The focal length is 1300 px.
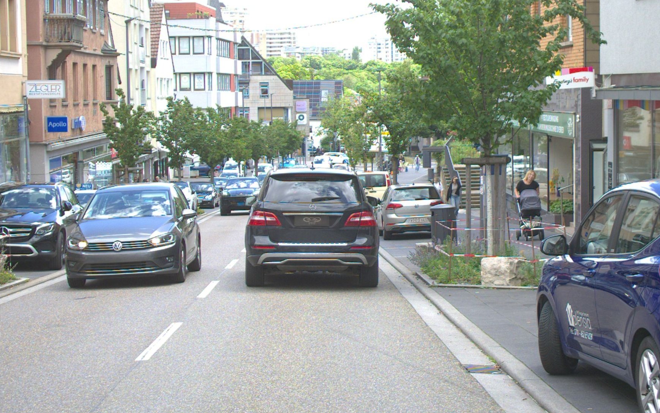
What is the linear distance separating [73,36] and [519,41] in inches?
1204

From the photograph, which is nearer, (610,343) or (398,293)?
(610,343)

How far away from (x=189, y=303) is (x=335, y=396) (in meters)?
7.47

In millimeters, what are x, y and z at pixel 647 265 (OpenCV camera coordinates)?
(1889, 350, 7777)

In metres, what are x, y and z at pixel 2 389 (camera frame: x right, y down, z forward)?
(-2.43, 1.35, 9.68)

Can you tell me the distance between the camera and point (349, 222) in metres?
17.7

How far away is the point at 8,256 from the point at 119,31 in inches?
1643

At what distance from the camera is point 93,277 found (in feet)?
65.9

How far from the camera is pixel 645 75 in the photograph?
81.4 ft

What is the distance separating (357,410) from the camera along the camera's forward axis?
8.60m

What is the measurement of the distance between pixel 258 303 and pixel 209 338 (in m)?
3.62

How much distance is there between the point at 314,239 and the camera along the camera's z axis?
17680mm

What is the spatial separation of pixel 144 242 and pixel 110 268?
2.08 feet

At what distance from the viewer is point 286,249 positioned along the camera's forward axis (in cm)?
1726

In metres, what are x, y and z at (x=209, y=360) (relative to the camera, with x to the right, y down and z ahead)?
(-1.02, 1.30, 11.06)

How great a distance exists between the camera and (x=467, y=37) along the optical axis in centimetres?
1852

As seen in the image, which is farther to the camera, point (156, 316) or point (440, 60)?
point (440, 60)

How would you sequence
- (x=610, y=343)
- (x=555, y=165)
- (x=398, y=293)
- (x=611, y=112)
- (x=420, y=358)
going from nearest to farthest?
(x=610, y=343), (x=420, y=358), (x=398, y=293), (x=611, y=112), (x=555, y=165)

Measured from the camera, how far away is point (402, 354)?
11.6m

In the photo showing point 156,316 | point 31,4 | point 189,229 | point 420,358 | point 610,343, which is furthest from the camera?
point 31,4

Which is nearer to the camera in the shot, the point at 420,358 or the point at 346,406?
the point at 346,406

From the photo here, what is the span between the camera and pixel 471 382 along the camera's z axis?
32.5 ft

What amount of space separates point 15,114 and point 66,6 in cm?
924
